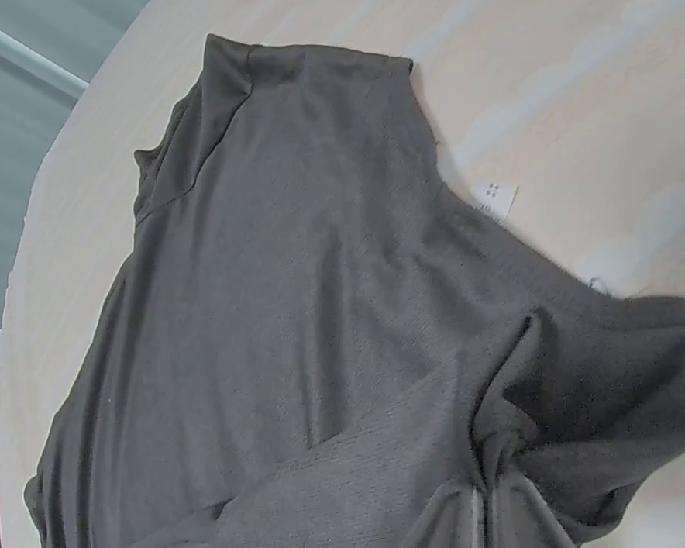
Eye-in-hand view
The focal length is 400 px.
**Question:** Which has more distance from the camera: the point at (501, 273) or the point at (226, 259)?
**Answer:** point at (226, 259)

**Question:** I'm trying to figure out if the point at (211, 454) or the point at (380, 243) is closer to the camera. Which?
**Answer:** point at (380, 243)

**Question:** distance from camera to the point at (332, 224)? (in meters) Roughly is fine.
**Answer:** 0.19

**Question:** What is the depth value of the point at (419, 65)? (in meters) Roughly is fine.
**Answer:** 0.19

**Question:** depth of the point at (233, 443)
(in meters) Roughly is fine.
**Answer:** 0.20

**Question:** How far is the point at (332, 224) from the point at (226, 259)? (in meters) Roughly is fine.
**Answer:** 0.08

